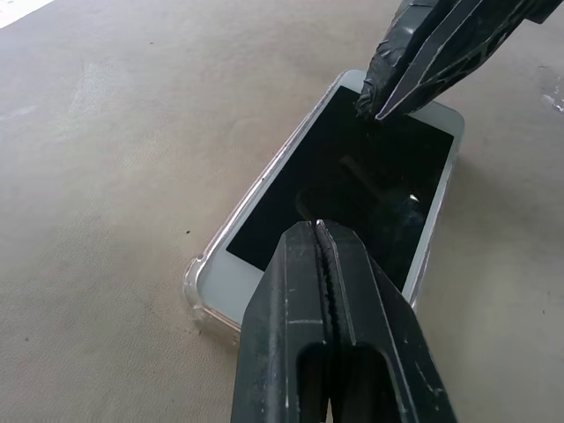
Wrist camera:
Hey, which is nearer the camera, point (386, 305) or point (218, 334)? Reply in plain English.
Pretty sure it's point (386, 305).

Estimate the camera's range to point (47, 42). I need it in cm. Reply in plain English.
14.6 centimeters.

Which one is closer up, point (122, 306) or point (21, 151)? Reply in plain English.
Looks like point (122, 306).

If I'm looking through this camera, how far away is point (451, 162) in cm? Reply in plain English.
I'd say 13.6 centimeters.

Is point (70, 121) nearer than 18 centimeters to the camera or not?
Yes

